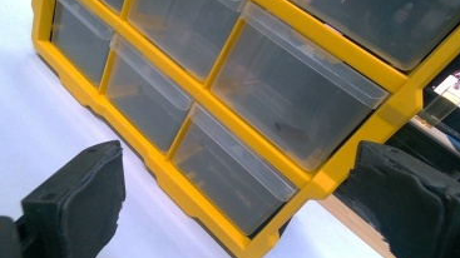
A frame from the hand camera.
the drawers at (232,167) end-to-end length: 11.1 centimetres
